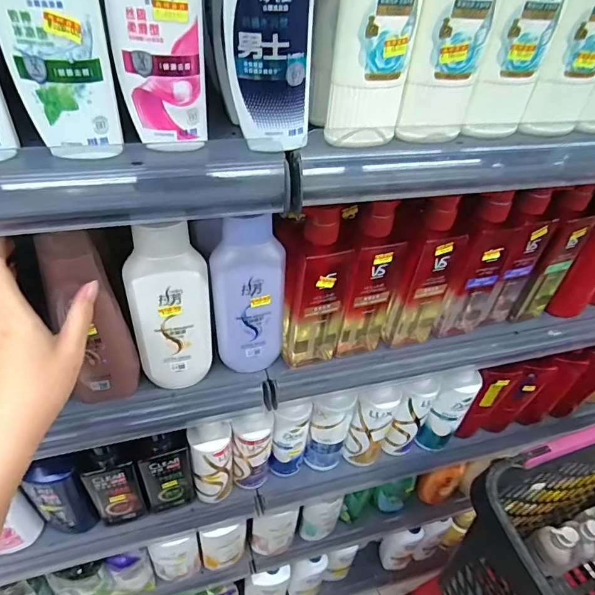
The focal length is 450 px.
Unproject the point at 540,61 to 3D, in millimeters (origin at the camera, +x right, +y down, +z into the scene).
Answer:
(196, -190, 368)

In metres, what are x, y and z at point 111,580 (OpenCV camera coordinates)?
(-0.364, 0.553, 0.851)

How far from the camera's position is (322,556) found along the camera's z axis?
108.6cm

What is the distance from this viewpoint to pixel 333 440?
754mm

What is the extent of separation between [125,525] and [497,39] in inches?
31.89

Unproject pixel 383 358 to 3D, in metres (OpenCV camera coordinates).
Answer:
(0.119, 0.085, 0.619)

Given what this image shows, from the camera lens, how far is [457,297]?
1.894 ft

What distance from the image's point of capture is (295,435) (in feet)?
2.334

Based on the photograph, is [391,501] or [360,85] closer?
[360,85]

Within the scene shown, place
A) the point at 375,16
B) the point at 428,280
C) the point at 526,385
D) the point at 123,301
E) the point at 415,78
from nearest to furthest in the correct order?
the point at 375,16, the point at 415,78, the point at 123,301, the point at 428,280, the point at 526,385

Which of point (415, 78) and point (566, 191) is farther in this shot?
point (566, 191)

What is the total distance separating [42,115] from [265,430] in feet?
1.660

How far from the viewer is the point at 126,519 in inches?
27.21

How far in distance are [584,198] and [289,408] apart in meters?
0.486

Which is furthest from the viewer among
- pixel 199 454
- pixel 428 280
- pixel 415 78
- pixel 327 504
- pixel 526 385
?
pixel 327 504

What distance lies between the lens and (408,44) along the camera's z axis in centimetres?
33.4

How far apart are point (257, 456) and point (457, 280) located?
0.405m

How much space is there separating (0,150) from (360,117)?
0.844ft

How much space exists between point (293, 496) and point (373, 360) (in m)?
0.420

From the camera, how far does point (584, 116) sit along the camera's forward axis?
434 mm

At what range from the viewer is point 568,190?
535 millimetres

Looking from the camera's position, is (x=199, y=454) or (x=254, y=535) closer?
(x=199, y=454)

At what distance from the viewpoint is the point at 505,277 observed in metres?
0.583
